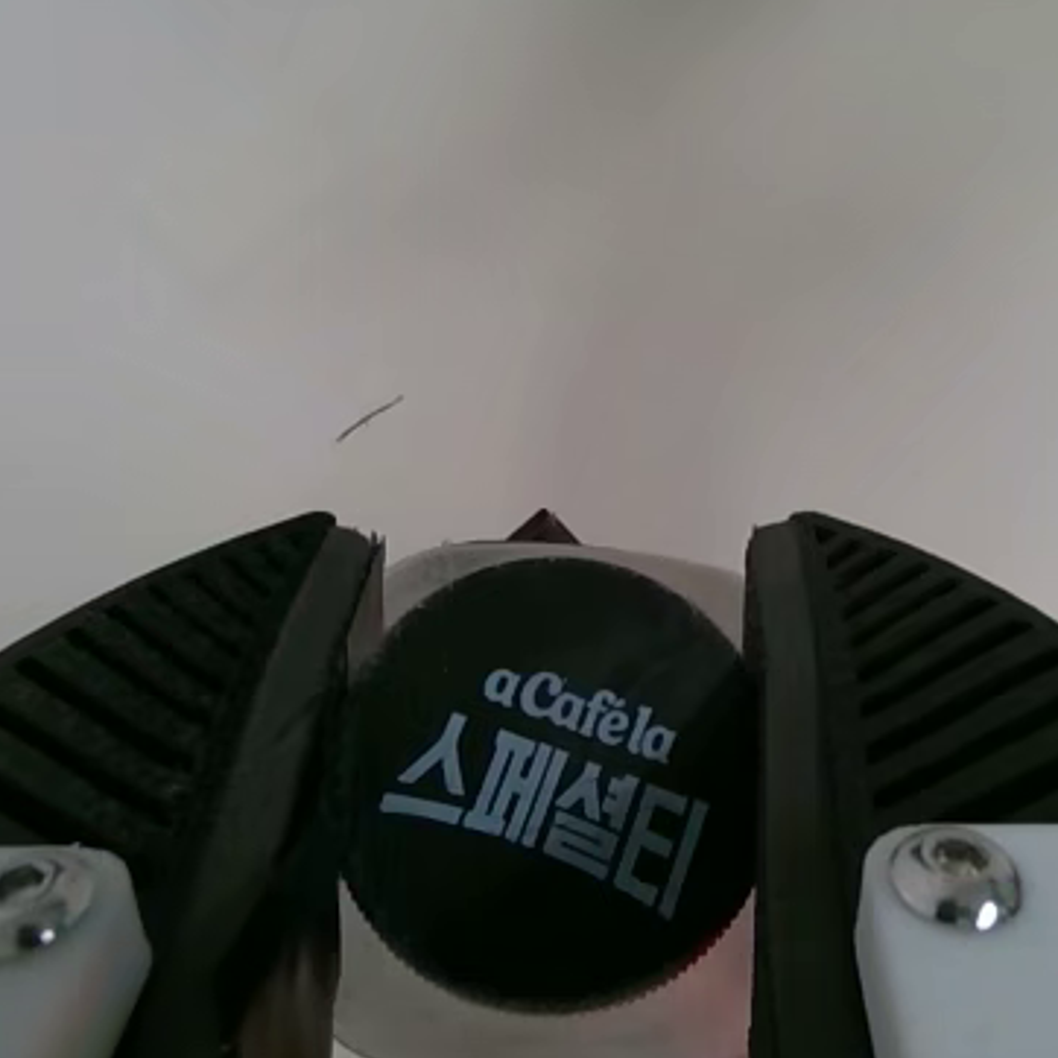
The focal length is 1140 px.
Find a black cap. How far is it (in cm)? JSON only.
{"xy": [553, 857], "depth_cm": 9.8}
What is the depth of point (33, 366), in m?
0.35
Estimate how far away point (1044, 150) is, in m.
0.35
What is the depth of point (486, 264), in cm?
34.8
